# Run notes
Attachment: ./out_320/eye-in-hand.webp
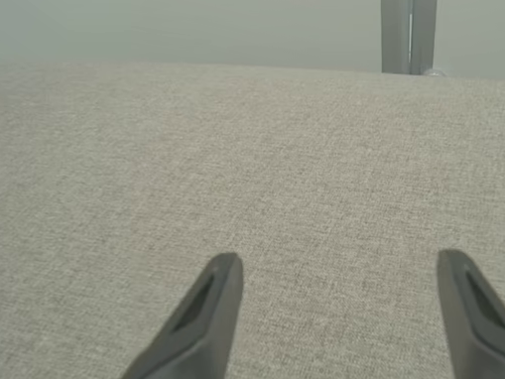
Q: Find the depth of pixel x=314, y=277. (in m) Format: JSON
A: {"value_m": 0.198}
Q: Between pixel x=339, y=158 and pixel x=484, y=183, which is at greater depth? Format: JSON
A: {"value": "pixel x=339, y=158"}
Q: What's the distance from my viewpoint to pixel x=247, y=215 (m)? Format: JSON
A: {"value_m": 0.237}
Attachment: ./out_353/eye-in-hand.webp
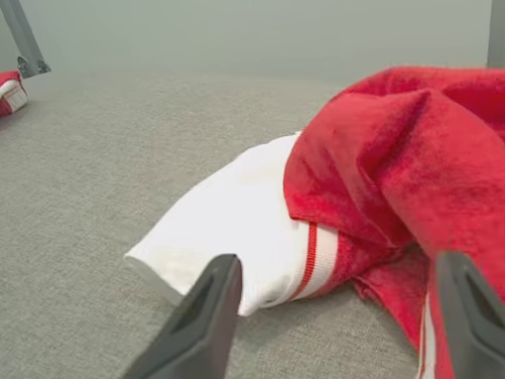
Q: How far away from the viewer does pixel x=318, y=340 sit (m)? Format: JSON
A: {"value_m": 0.203}
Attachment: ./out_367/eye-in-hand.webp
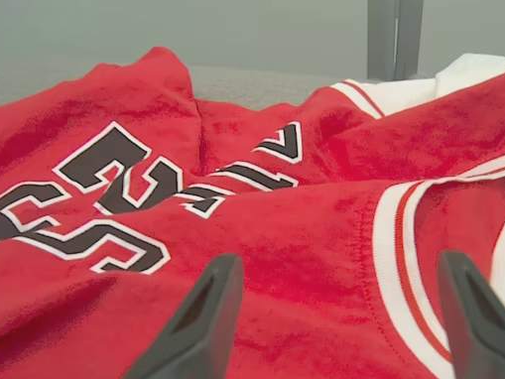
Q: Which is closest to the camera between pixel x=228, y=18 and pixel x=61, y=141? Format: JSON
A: {"value": "pixel x=61, y=141"}
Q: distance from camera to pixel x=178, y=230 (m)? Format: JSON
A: {"value_m": 0.207}
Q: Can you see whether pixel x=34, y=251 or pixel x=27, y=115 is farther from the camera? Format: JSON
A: {"value": "pixel x=27, y=115"}
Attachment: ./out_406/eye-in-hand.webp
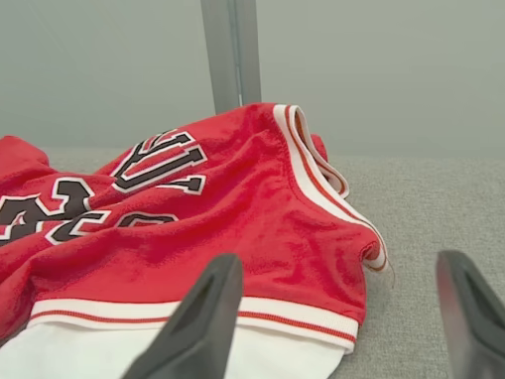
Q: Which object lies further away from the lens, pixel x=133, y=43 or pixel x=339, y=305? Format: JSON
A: {"value": "pixel x=133, y=43"}
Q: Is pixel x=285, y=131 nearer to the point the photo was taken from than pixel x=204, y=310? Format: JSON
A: {"value": false}
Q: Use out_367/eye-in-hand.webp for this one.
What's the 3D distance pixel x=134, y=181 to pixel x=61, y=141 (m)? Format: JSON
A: {"value_m": 0.062}
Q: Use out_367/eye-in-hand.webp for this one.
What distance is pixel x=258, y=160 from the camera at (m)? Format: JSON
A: {"value_m": 0.233}
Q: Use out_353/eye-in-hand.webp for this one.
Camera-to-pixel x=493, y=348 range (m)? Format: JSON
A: {"value_m": 0.073}
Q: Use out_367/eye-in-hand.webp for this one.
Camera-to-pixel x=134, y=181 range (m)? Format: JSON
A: {"value_m": 0.259}
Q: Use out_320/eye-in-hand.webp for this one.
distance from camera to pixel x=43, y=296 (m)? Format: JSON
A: {"value_m": 0.218}
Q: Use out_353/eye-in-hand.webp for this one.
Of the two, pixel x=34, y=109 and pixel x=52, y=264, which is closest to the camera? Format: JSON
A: {"value": "pixel x=52, y=264"}
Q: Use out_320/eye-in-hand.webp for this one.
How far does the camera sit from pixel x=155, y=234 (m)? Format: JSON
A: {"value_m": 0.238}
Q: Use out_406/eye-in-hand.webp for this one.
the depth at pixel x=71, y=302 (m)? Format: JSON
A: {"value_m": 0.263}
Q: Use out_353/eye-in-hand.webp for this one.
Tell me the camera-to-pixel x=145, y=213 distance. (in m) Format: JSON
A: {"value_m": 0.309}
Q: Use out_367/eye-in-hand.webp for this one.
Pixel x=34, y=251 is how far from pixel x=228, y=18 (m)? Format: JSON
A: {"value_m": 0.603}
